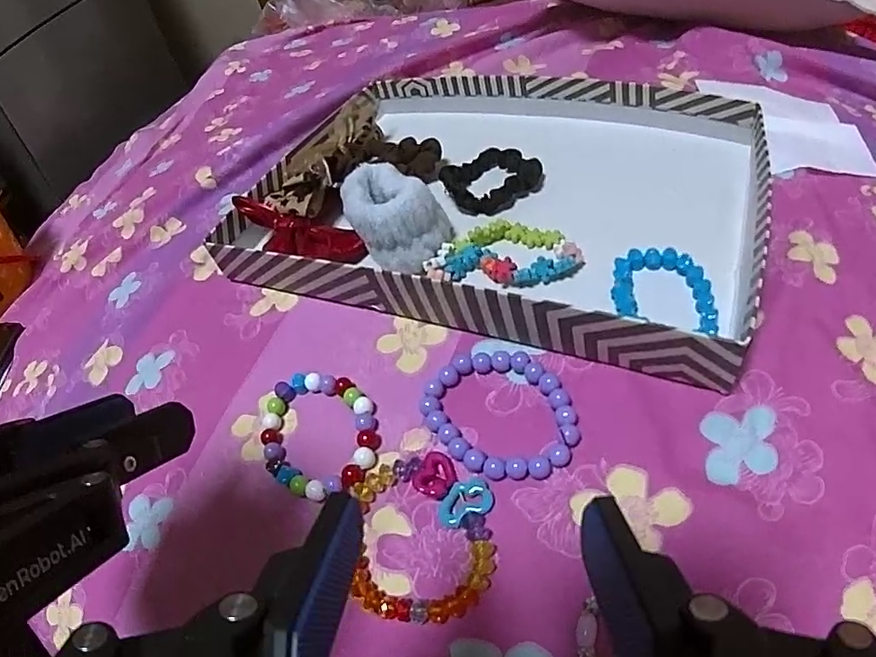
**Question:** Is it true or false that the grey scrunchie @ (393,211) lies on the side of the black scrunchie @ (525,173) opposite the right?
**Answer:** true

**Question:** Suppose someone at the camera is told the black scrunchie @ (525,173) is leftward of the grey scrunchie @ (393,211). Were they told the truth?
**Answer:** no

